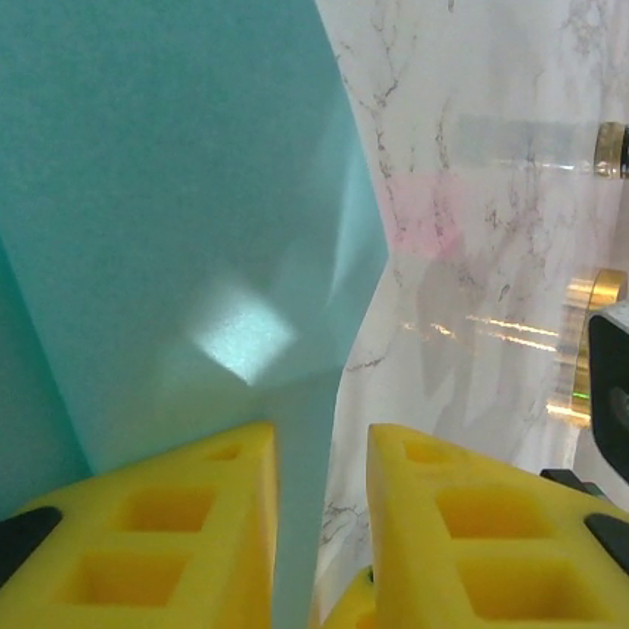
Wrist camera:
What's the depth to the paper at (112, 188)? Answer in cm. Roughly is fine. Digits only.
7
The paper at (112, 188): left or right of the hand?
left
